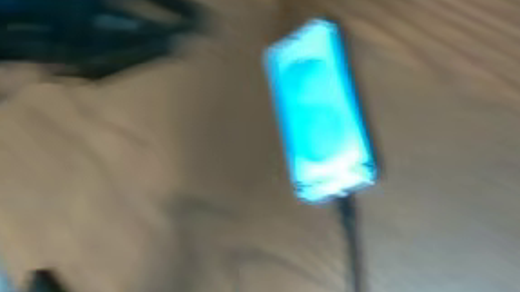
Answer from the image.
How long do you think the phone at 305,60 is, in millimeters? 150 mm
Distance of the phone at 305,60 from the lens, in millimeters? 502 mm
